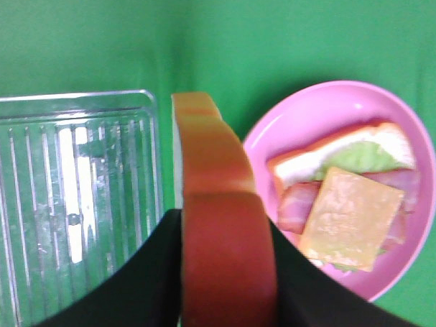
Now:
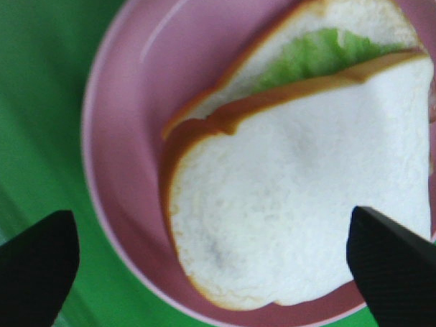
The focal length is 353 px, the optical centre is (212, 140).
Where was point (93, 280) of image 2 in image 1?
hidden
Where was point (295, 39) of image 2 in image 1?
[358, 141]
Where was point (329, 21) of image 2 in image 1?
[377, 139]
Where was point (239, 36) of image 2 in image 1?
[325, 129]
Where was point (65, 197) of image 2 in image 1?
hidden
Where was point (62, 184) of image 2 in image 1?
hidden
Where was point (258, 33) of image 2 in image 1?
[335, 131]
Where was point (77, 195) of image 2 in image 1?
hidden
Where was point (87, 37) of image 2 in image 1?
[249, 100]
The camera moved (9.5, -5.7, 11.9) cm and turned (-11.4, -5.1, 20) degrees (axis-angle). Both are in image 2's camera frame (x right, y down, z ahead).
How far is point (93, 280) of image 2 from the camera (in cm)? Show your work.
In image 1: hidden, so can't triangulate
Depth by eye ~ 20.7 cm
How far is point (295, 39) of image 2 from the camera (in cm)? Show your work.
In image 1: (358, 141)
Lens distortion: small
With the camera's turn undone = (358, 141) rotated by (11.4, 5.1, -20) degrees = (380, 9)
Parallax in x = 380 - 295 = 85 px
Pixels from centre = 380 - 212 = 168 px
Depth = (focal length * move right - pixels from centre * move ahead) / parallax = (353 * 9.5 - 168 * 11.9) / 85 = (3353.5 - 1999.2) / 85 = 1354.3 / 85 = 15.9 cm
